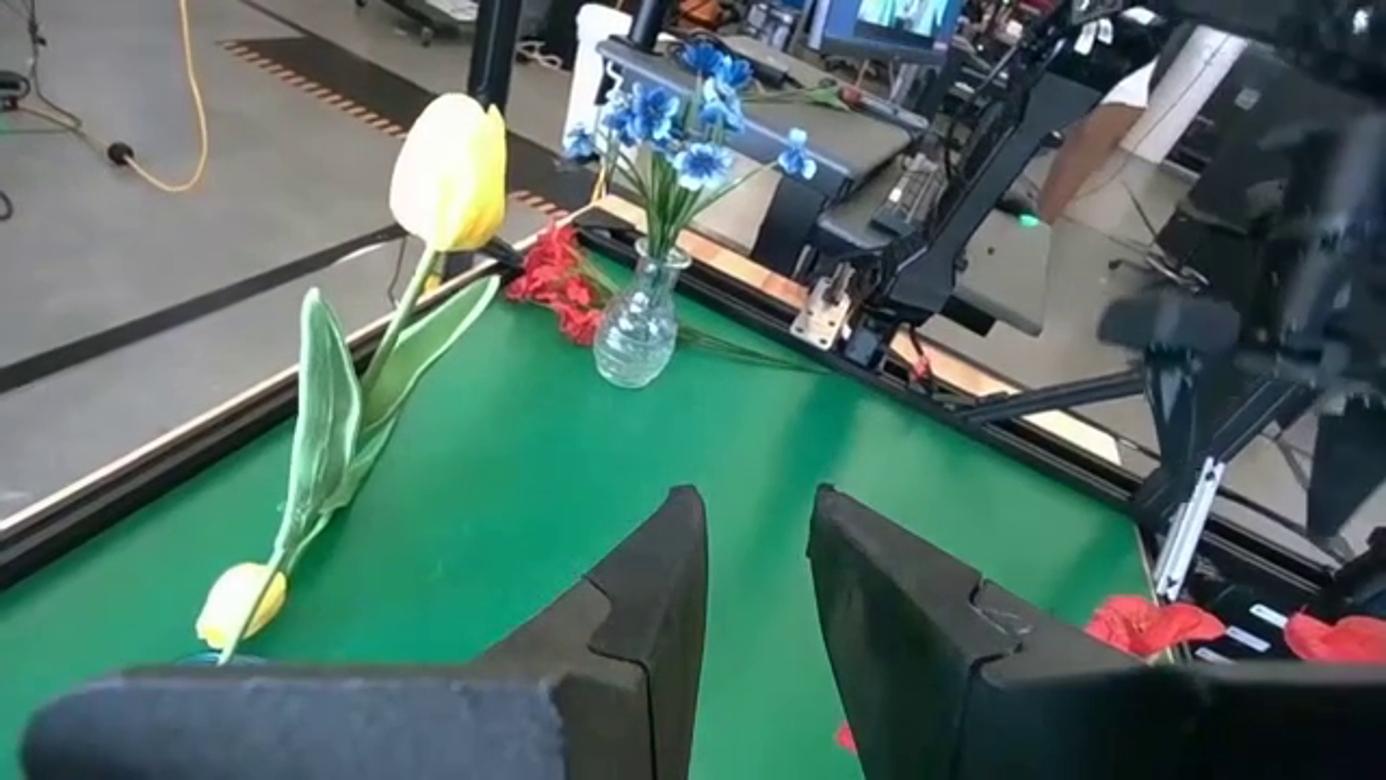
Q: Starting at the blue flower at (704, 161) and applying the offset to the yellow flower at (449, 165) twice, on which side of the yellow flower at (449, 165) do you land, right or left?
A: Left
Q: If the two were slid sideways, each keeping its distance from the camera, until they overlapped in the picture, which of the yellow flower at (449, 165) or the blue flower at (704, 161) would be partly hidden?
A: The blue flower
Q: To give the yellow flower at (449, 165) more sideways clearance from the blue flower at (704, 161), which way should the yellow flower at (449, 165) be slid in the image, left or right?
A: Left
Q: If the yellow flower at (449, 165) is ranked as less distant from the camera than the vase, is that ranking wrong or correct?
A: Correct
